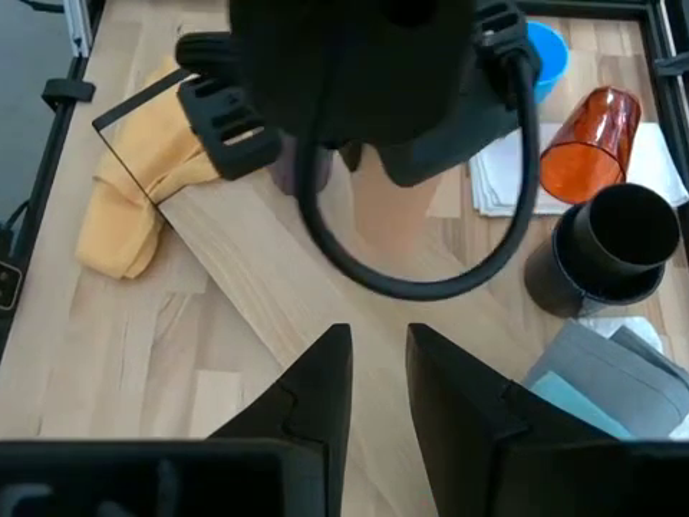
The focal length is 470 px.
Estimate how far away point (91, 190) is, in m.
0.527
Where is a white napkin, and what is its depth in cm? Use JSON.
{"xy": [652, 173], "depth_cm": 54.5}
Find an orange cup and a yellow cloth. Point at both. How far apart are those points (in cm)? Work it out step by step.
Orange cup: pixel (589, 152), depth ≈ 47.6 cm
Yellow cloth: pixel (158, 145), depth ≈ 51.1 cm
Gap in the image plane ≈ 45.7 cm
Depth gap = 51.1 - 47.6 = 3.5 cm
Distance = √(gap in the image plane² + depth gap²) = √(45.7² + 3.5²) = 45.8 cm
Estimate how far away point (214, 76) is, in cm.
21.6
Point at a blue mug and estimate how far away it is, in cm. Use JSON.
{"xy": [547, 40], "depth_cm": 51.4}
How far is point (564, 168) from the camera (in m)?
0.510
